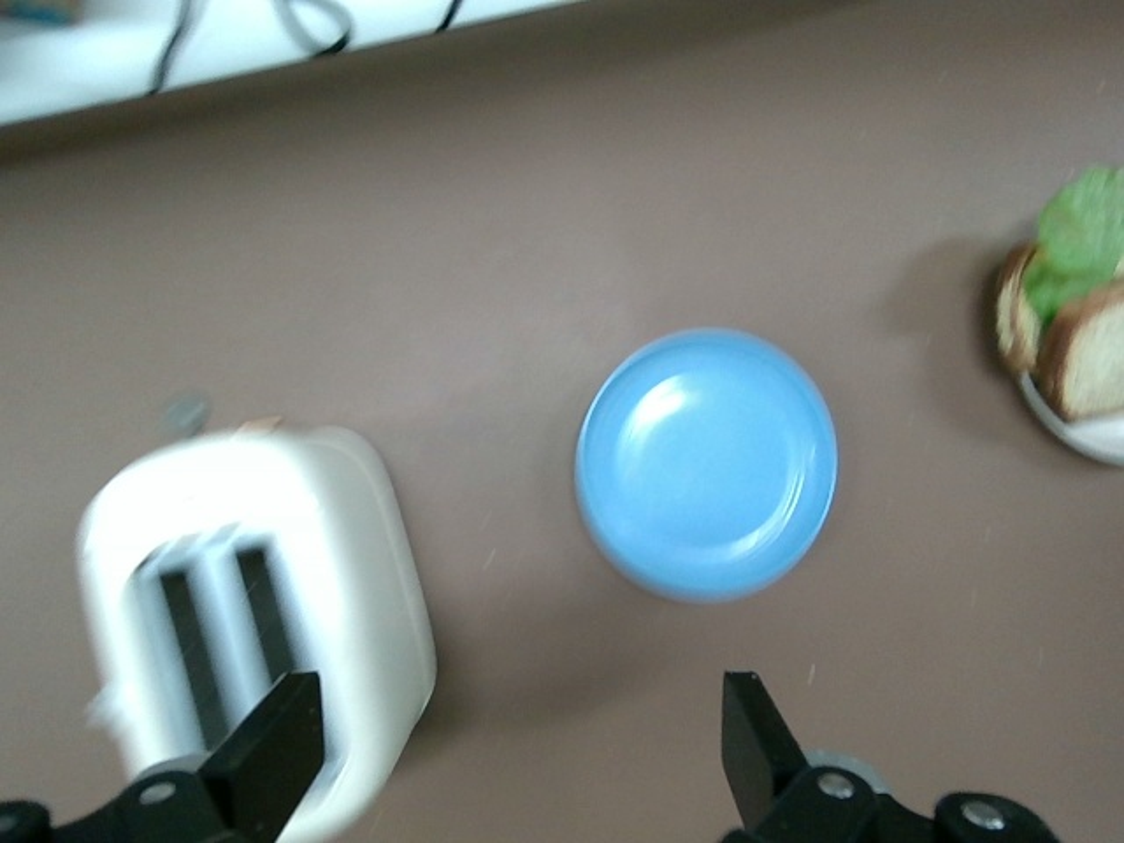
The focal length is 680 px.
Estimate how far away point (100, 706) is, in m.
0.500
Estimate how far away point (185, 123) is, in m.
0.522
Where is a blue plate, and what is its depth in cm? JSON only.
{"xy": [708, 457], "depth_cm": 53.0}
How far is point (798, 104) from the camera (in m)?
0.554
